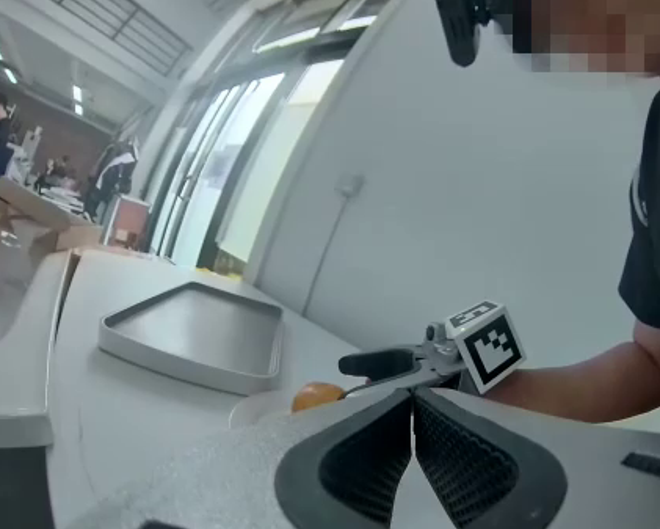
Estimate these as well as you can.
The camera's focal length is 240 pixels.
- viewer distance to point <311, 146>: 1077 mm
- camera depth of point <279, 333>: 504 mm
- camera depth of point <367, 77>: 996 mm
